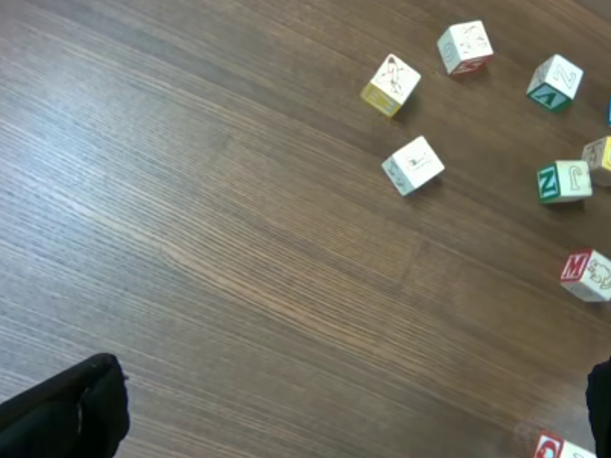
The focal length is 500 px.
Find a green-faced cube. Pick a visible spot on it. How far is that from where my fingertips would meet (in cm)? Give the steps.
Where the fingertips would meet: pixel (361, 379), depth ≈ 9.5 cm
Green-faced cube: pixel (564, 175), depth ≈ 39.1 cm
Forward = object depth - fingertip depth = 39.1 - 9.5 = 29.6 cm
Right of the fingertips ≈ 15.8 cm
Down from the fingertips ≈ -5.7 cm
Total distance = √(forward² + right² + down²) = √(29.6² + 15.8² + (-5.7)²) = 34.0 cm
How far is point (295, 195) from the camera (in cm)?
36.2
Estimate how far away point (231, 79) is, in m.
0.367
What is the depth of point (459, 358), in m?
0.370
